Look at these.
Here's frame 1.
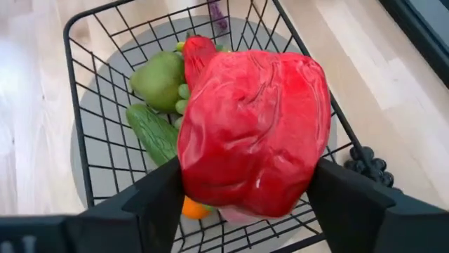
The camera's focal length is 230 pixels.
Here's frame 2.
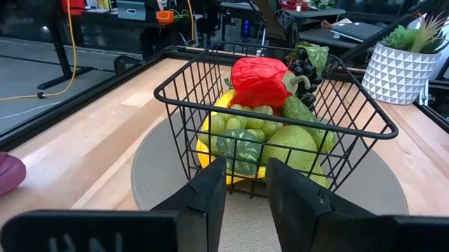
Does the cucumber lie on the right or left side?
right
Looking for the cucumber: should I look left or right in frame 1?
left
